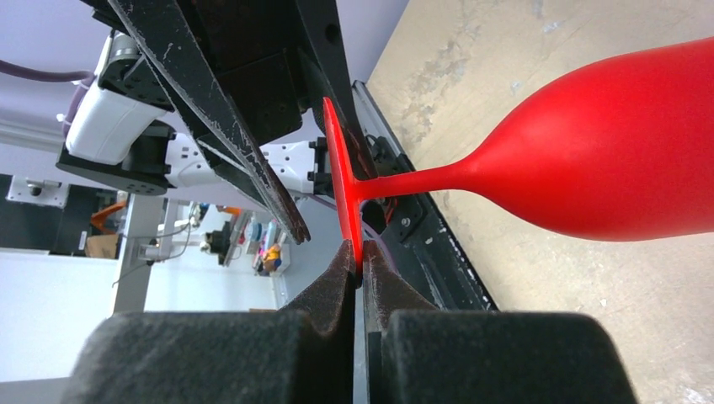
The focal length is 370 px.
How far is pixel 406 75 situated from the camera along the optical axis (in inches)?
24.66

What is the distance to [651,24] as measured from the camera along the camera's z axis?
313mm

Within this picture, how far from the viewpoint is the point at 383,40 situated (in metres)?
0.714

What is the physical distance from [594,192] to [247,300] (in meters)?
3.047

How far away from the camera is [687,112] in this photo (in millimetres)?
101

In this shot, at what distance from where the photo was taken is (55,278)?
2393 mm

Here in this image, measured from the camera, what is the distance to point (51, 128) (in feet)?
2.240

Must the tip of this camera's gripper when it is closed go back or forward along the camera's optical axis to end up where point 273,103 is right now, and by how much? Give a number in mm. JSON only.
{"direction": "forward", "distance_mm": 54}

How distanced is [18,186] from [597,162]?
1.287 metres

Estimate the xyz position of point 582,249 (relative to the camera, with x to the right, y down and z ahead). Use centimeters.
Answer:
(20.2, 3.9, 33.6)

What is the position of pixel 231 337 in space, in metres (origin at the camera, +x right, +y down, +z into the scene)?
(-0.012, 0.012, 0.032)

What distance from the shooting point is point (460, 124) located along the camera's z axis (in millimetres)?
495

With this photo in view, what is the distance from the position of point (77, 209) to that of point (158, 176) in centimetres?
77.7

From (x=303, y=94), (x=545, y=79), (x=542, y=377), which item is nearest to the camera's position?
(x=542, y=377)

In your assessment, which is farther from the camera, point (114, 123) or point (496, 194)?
point (114, 123)

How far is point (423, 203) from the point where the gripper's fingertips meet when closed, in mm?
392

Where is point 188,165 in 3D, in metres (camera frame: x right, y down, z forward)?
(-0.229, -0.055, 0.474)

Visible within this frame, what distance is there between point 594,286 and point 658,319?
5.2 centimetres

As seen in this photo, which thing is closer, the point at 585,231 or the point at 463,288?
the point at 585,231

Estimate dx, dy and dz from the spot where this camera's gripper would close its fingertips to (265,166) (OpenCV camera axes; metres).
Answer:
(-0.041, -0.033, 0.011)

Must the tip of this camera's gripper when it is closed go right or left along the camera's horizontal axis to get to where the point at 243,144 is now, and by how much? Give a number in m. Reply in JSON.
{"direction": "left", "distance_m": 0.050}

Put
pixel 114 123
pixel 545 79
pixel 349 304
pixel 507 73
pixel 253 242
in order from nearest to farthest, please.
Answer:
pixel 349 304 < pixel 114 123 < pixel 545 79 < pixel 507 73 < pixel 253 242

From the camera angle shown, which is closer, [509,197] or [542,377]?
[542,377]

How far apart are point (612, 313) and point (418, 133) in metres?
0.361

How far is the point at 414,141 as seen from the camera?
1.903 ft

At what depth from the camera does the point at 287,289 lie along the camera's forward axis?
0.933 m

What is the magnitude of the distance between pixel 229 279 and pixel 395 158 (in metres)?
2.705
